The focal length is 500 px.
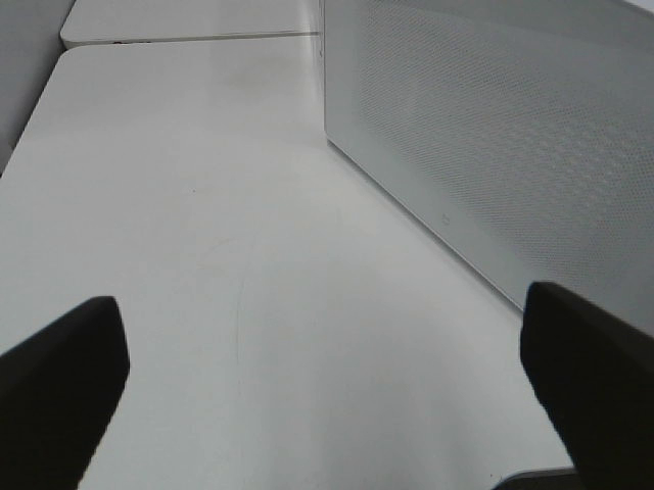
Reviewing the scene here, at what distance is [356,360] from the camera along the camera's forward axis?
0.38 meters

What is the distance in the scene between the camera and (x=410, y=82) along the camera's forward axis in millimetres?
390

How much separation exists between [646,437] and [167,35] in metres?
0.75

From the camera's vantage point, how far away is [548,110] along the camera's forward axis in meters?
0.30

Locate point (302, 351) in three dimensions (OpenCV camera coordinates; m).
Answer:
(-0.017, 0.100, 0.389)

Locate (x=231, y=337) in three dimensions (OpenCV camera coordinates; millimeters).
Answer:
(-74, 91, 399)

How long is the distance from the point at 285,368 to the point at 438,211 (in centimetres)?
18.5

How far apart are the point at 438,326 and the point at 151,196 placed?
303mm

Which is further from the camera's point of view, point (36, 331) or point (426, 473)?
point (36, 331)

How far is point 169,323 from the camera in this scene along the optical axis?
0.41 meters

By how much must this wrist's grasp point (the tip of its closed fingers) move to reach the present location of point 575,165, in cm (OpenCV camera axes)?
(14.7, -6.5, 17.8)

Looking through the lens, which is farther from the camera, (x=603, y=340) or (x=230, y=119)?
(x=230, y=119)

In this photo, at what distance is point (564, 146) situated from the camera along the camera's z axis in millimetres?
300

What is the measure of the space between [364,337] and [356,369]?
0.03 m

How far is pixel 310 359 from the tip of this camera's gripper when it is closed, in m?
0.27

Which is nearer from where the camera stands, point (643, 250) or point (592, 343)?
point (592, 343)

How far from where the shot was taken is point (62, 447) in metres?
0.10

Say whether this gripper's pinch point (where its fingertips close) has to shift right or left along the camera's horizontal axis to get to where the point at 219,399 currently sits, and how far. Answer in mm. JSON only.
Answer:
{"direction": "left", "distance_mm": 77}

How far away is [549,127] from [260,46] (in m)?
0.48

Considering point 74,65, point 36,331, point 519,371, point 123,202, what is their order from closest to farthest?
point 519,371 < point 36,331 < point 123,202 < point 74,65

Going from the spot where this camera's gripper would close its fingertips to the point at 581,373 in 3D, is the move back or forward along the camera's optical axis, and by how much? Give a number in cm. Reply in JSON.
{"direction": "back", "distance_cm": 2.1}

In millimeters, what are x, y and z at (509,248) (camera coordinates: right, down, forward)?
(139, 20, 383)

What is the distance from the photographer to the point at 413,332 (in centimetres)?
39.8

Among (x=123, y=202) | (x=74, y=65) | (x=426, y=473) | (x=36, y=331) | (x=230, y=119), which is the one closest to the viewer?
(x=426, y=473)

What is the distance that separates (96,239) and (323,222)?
0.690 feet

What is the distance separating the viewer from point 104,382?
0.11 m

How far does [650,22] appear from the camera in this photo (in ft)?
0.75
